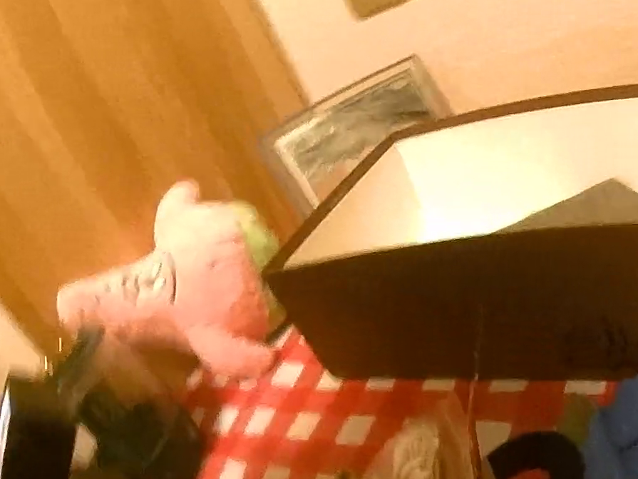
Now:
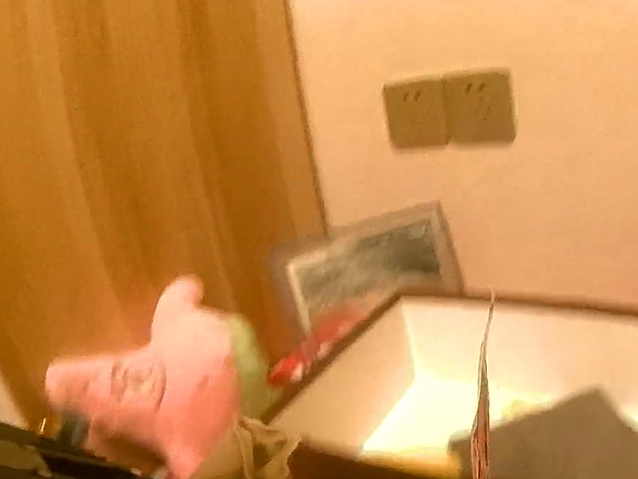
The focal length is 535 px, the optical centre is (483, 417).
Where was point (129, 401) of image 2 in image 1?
[144, 302]
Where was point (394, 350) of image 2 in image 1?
[396, 189]
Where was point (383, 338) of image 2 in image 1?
[383, 179]
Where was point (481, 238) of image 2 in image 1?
[464, 77]
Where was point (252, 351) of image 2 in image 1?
[258, 227]
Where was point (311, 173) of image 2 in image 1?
[282, 67]
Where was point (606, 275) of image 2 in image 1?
[597, 80]
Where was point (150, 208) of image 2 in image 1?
[127, 130]
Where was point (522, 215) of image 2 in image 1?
[498, 43]
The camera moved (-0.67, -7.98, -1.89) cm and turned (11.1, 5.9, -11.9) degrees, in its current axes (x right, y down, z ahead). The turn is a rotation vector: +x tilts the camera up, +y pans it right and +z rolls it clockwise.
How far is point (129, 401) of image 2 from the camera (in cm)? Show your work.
Same point in image 1: (144, 302)
Lens distortion: too large to triangulate
Estimated depth ≈ 42.1 cm
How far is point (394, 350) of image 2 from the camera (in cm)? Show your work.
Same point in image 1: (396, 189)
Lens distortion: too large to triangulate
Estimated depth ≈ 55.9 cm
